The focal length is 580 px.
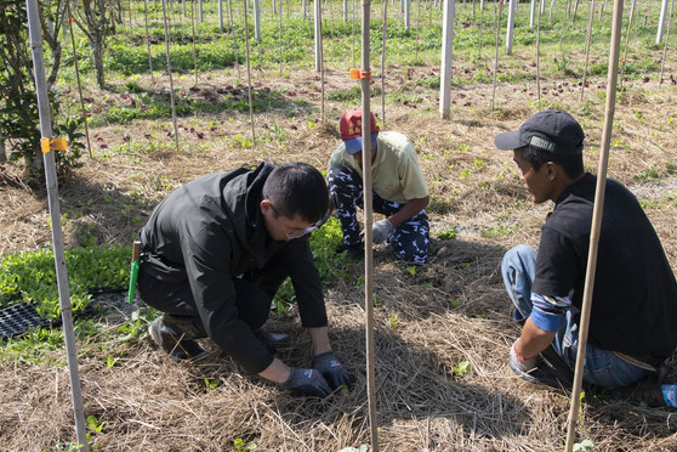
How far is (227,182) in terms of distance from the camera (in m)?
2.54

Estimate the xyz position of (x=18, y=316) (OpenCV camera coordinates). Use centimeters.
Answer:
(-178, 50, 330)

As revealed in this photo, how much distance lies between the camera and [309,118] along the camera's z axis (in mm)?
7204

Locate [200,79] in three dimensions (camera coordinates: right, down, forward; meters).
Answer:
(-2.26, -2.40, 9.39)

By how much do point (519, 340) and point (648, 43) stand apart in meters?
12.8

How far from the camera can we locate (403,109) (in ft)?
25.1

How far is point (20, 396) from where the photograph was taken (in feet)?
8.63

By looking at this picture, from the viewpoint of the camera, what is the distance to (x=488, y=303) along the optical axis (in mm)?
3271

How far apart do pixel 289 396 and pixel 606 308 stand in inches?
54.5

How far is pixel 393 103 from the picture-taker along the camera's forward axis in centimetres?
799

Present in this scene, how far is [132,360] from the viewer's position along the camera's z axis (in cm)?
291

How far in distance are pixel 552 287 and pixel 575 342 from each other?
1.36ft

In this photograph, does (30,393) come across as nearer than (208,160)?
Yes

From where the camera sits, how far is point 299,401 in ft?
8.56

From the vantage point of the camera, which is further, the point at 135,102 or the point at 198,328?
the point at 135,102

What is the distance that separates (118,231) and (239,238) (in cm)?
217

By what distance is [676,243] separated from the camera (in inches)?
150

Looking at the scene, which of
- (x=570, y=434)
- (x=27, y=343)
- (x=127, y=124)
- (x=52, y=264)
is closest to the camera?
(x=570, y=434)

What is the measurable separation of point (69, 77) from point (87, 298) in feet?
23.7

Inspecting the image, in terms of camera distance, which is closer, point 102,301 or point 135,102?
point 102,301

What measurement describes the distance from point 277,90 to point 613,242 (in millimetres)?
7108

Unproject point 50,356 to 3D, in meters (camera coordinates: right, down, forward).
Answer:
(-1.40, 0.63, 2.90)

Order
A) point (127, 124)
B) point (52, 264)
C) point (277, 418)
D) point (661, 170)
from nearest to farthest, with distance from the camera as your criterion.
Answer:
point (277, 418), point (52, 264), point (661, 170), point (127, 124)
